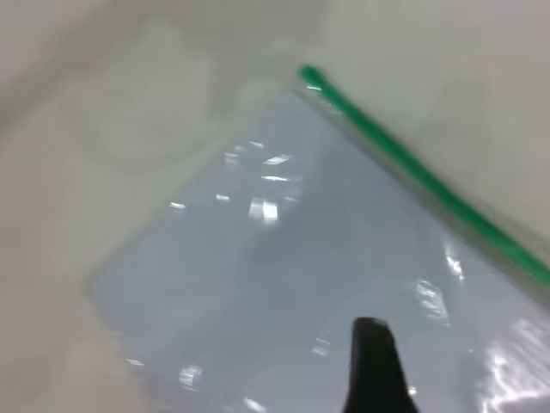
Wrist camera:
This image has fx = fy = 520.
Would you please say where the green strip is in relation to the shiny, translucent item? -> Along its upper-right edge
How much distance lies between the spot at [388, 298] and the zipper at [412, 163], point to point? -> Roughly 0.09 m.
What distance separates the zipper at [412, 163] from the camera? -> Roughly 0.33 m.
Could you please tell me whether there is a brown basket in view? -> No, there is no brown basket in view.
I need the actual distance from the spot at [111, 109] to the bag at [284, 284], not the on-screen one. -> Roughly 0.23 m.
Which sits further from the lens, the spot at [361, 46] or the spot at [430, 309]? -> The spot at [361, 46].
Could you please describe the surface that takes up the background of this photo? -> It is a pale, off-white or beige surface with some soft shadows.
